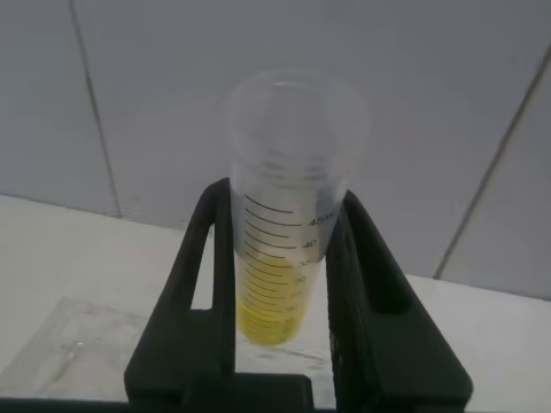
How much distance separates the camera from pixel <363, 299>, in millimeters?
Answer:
82 mm, roughly.
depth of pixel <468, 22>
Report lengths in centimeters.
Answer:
It's roughly 29.0 cm from the lens.
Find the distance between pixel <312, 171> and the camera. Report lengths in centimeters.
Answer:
The camera is 9.5 cm from pixel <312, 171>.
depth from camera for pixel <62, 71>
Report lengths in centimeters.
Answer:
The camera is 36.7 cm from pixel <62, 71>.
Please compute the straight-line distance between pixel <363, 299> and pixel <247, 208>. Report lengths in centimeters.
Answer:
About 4.1 cm, straight-line.
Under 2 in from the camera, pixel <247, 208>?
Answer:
No
